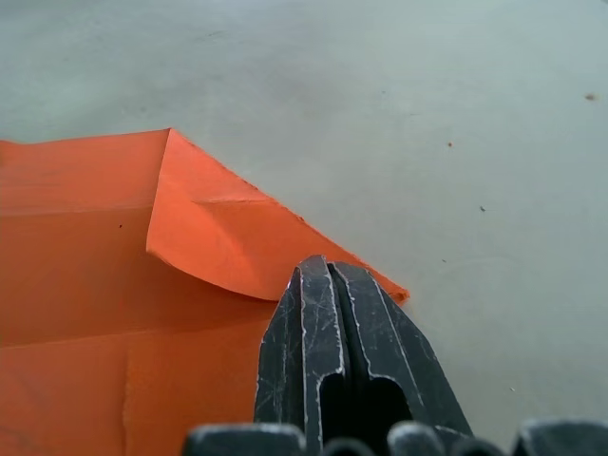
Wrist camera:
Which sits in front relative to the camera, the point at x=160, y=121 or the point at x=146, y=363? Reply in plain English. The nearer to the camera, of the point at x=160, y=121 and the point at x=146, y=363, is the point at x=146, y=363.
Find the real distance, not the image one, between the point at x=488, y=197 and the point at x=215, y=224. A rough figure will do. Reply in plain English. The segment joining the point at x=488, y=197 and the point at x=215, y=224 has a length of 9 cm.
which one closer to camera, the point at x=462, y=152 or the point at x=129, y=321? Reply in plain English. From the camera's viewpoint, the closer of the point at x=462, y=152 and the point at x=129, y=321 is the point at x=129, y=321.
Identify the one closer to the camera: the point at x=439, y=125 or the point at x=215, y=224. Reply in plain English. Of the point at x=215, y=224 and the point at x=439, y=125, the one nearer the lens is the point at x=215, y=224.
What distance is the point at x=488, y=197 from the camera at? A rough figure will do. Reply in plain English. The range from the camera to the point at x=488, y=197 is 13 cm.
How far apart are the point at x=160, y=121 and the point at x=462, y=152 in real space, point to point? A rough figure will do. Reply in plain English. A straight line from the point at x=160, y=121 to the point at x=462, y=152 would be 12 cm long.
